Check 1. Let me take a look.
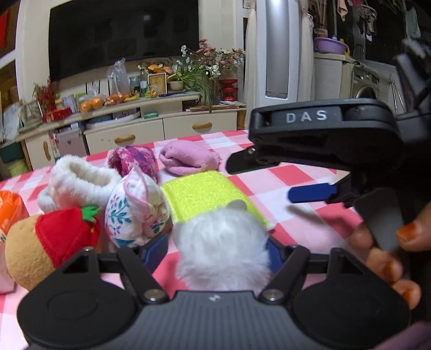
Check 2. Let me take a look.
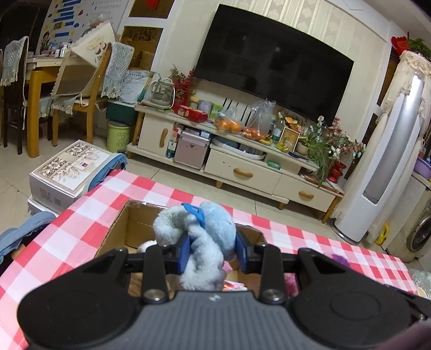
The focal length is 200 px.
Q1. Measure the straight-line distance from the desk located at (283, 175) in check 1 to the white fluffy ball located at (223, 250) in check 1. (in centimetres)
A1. About 21.8 centimeters.

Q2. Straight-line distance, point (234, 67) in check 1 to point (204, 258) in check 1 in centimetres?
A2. About 157.3 centimeters.

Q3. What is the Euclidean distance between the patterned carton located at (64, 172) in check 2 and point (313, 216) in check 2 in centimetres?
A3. About 172.3 centimeters.

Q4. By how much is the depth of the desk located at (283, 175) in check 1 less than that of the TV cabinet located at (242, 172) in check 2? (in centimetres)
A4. 109.5 centimeters.

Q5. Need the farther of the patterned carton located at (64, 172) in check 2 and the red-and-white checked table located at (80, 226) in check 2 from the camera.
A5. The patterned carton.

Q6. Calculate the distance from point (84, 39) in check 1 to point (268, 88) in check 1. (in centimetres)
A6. About 141.2 centimeters.

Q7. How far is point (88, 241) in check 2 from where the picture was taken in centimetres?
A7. About 28.9 centimeters.

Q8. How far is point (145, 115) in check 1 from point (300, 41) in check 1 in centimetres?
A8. About 119.6 centimeters.

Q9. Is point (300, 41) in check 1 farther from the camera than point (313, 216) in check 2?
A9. Nope.

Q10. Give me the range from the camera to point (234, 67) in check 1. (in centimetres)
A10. About 133.7 centimeters.

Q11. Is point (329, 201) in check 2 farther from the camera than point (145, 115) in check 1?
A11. Yep.

